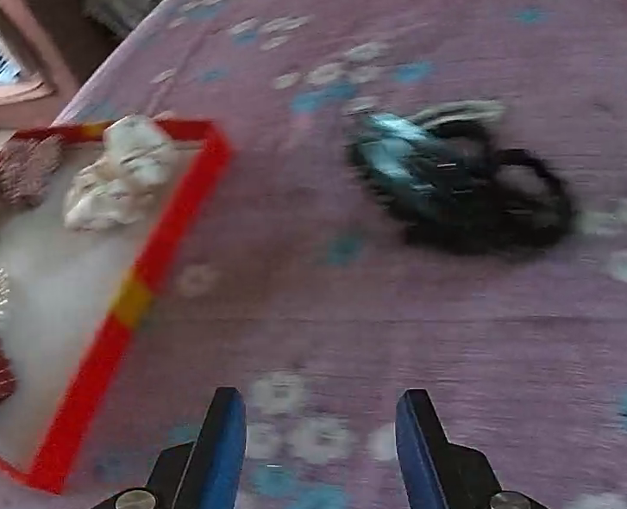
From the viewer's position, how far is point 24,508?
0.258 meters

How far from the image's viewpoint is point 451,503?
0.076 m

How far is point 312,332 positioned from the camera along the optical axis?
0.265m

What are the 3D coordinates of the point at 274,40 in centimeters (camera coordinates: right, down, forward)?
(-3.5, -19.2, 44.9)

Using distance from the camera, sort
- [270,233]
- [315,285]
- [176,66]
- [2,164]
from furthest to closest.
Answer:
1. [176,66]
2. [2,164]
3. [270,233]
4. [315,285]

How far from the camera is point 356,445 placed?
0.224m

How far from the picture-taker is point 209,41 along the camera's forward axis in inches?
19.48

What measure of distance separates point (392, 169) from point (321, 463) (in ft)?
0.458

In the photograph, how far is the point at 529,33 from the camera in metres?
0.343

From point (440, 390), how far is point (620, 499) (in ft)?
0.309

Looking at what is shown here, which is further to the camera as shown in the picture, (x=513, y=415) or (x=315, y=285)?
(x=315, y=285)

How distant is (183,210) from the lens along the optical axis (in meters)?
0.330

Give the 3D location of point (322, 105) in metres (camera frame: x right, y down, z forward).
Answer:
(0.006, -0.107, 0.369)

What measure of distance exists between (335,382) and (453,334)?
0.197ft

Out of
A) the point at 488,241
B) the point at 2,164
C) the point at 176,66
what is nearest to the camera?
the point at 488,241

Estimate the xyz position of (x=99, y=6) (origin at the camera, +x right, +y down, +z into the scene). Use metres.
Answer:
(-0.755, -0.879, 1.616)

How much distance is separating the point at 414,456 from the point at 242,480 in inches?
6.35

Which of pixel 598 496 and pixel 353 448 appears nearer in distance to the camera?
pixel 598 496

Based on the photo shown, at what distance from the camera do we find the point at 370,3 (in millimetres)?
434

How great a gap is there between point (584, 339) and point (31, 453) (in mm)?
312

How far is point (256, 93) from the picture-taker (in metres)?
0.407

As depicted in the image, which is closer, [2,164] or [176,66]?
[2,164]

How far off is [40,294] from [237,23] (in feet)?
1.073
